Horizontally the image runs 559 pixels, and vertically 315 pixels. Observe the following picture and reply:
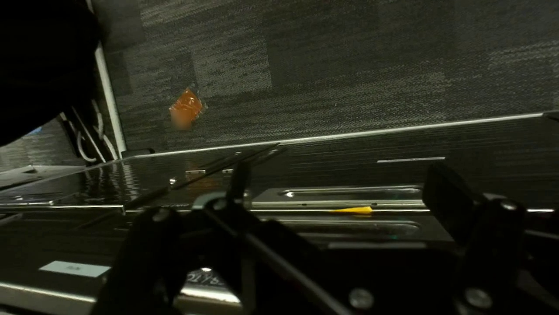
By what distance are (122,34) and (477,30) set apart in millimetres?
1188

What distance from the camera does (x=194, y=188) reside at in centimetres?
56.6

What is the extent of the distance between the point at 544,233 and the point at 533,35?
846 millimetres

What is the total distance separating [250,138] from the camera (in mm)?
1092

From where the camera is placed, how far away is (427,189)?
0.528ft

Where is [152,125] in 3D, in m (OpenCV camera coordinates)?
(-0.503, -0.131, 1.262)

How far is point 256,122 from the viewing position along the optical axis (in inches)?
42.19

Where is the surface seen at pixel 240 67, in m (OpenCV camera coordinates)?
(-0.130, -0.301, 1.055)

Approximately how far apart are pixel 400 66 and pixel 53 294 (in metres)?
0.861

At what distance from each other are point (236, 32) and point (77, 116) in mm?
836

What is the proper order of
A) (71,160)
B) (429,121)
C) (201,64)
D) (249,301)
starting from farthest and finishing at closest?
(71,160)
(201,64)
(429,121)
(249,301)

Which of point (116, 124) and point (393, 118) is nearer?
point (393, 118)

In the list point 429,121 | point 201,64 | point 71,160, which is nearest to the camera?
point 429,121

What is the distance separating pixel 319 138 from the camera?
0.957 m

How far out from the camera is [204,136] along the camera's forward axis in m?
1.170

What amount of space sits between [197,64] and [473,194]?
1115mm

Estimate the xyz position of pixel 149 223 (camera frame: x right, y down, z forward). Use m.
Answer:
(-0.042, 0.020, 0.102)

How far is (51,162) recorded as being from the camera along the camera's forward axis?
1.587m

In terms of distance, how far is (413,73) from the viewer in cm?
84.9

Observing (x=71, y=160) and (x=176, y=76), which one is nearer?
(x=176, y=76)

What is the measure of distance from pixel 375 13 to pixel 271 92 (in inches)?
14.76

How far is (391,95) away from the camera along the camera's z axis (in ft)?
2.890

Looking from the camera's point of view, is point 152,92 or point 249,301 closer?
point 249,301
